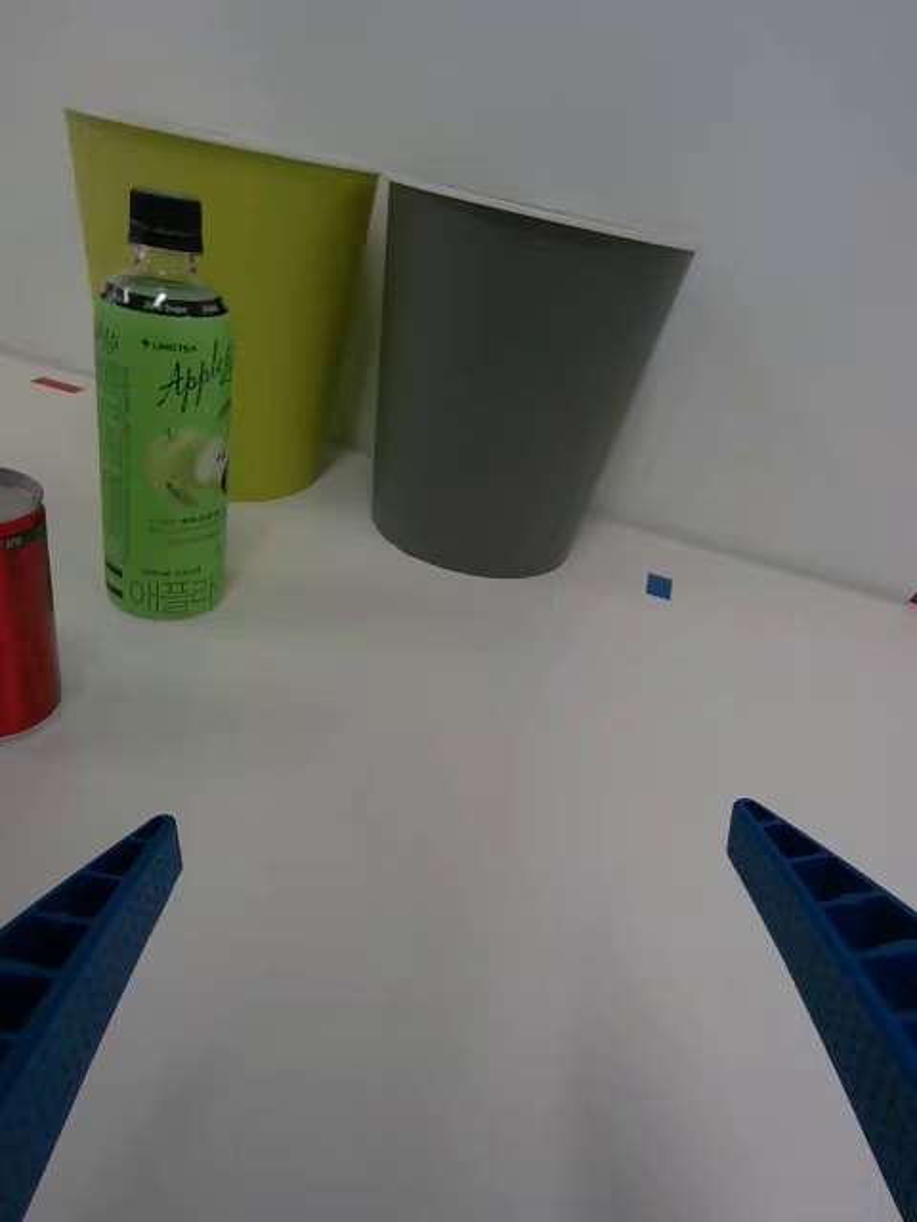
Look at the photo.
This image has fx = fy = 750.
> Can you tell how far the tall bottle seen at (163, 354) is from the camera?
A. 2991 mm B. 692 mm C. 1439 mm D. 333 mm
D. 333 mm
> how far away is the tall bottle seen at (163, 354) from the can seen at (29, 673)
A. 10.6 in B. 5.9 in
B. 5.9 in
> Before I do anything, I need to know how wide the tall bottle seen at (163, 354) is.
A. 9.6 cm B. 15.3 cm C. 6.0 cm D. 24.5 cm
C. 6.0 cm
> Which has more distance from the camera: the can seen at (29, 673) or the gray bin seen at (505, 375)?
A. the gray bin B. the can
A. the gray bin
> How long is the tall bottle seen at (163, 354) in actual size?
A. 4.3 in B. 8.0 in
B. 8.0 in
